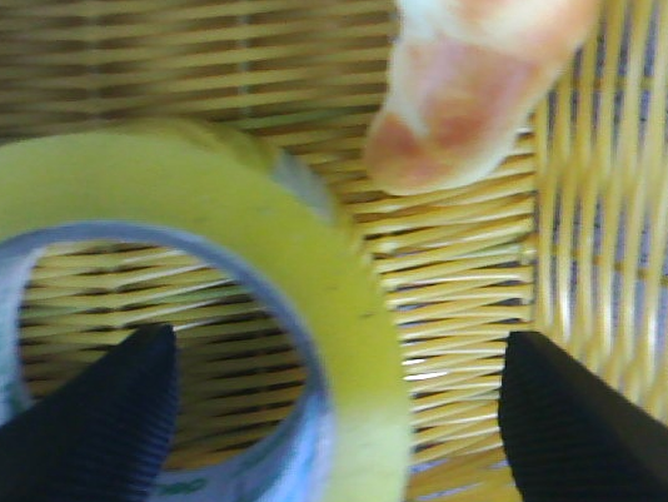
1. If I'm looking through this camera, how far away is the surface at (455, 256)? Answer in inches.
6.3in
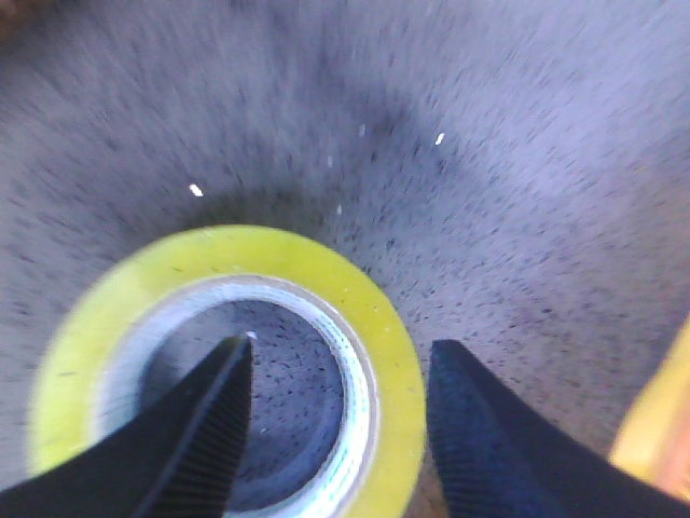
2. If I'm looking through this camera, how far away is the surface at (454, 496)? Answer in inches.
3.8in
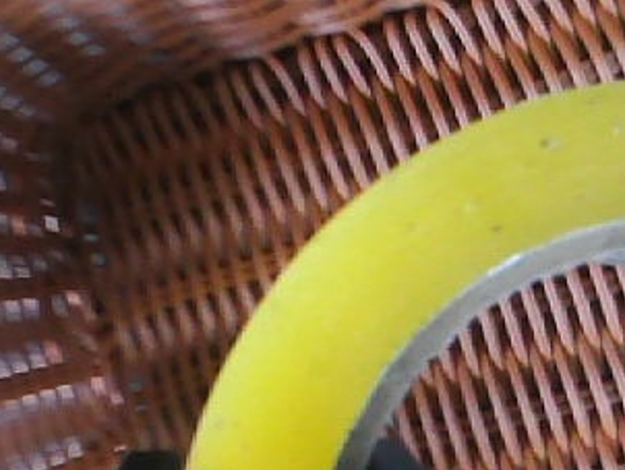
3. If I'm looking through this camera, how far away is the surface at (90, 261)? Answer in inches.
10.1in
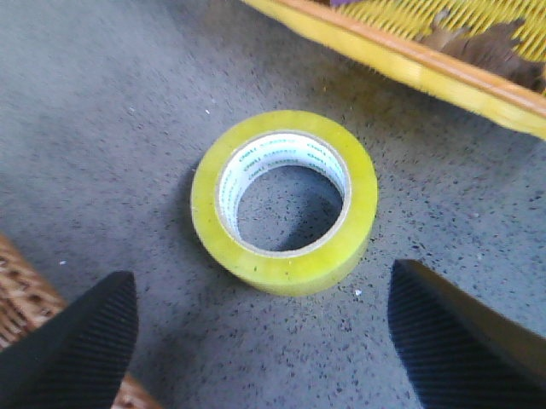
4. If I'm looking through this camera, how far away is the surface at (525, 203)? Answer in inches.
10.4in
